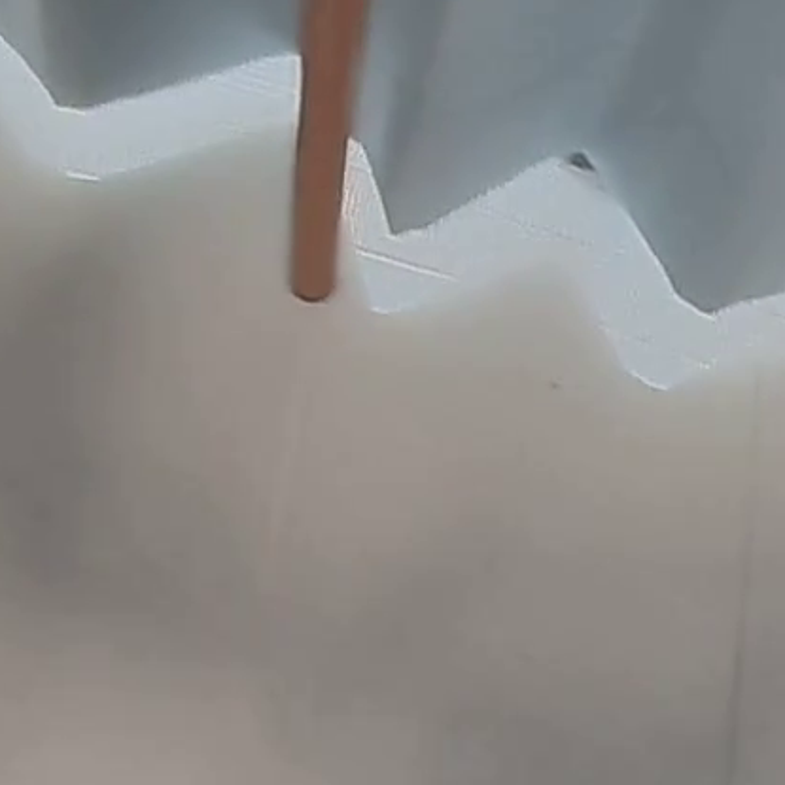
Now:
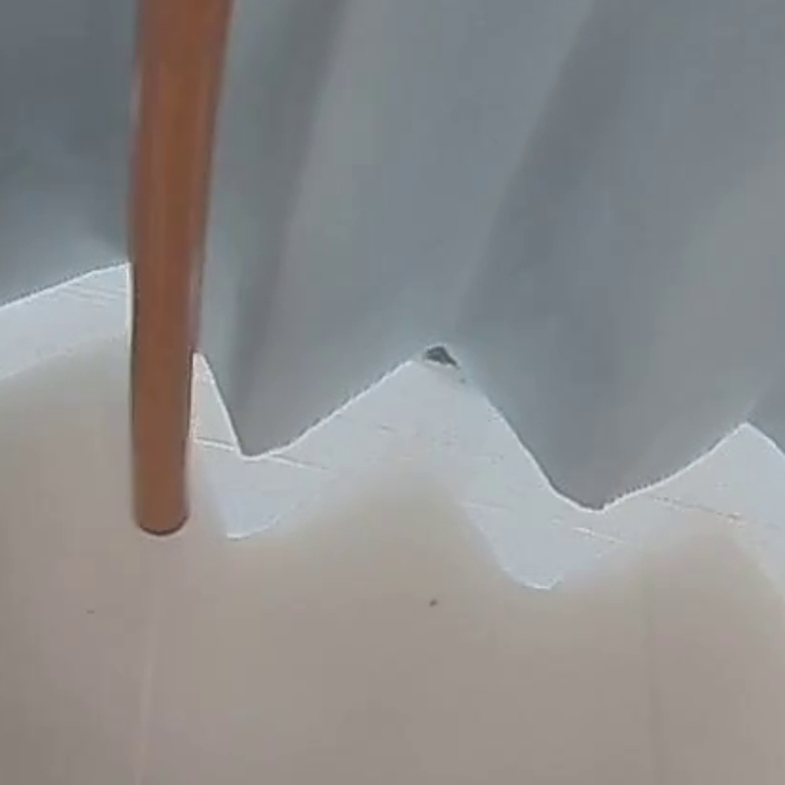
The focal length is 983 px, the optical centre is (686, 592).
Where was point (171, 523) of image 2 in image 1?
[321, 291]
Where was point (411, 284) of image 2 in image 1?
[554, 91]
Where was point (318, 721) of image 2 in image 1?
[437, 480]
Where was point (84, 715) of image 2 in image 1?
[229, 456]
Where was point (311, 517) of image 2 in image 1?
[449, 299]
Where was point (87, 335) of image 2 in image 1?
[252, 120]
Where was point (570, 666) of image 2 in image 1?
[672, 458]
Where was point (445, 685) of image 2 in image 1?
[555, 461]
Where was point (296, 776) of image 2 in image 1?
[411, 525]
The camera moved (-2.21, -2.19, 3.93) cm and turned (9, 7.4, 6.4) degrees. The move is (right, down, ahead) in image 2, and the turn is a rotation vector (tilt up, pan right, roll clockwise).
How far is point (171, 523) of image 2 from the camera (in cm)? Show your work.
In image 1: (321, 291)
Lens distortion: too large to triangulate
Estimated depth ≈ 43.5 cm
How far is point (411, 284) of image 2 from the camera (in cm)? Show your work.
In image 1: (554, 91)
Lens distortion: too large to triangulate
Estimated depth ≈ 45.4 cm
